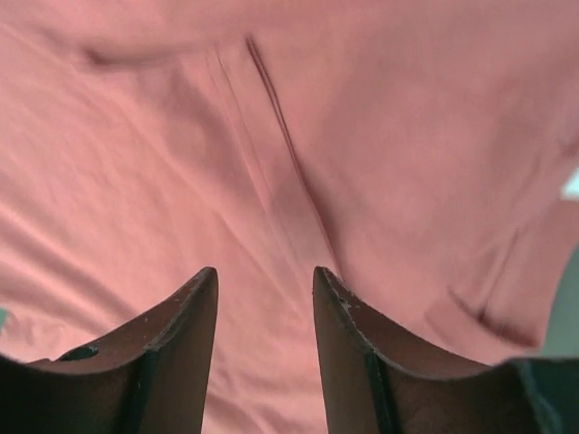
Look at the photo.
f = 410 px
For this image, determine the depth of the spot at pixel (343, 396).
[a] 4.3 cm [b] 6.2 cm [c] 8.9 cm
[c] 8.9 cm

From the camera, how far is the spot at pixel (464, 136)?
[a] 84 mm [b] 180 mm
[b] 180 mm

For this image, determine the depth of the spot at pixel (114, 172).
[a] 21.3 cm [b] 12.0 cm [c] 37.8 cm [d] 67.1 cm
[a] 21.3 cm

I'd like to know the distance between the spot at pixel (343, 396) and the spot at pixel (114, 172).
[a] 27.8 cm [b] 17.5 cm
[b] 17.5 cm

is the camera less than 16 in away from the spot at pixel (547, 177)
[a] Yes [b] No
[a] Yes

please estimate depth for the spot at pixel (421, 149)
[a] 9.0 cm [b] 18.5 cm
[b] 18.5 cm

